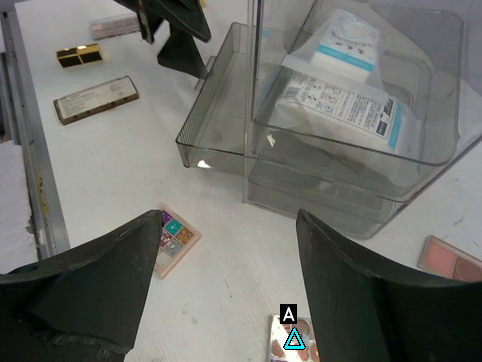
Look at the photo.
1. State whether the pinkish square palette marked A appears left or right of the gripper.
Right
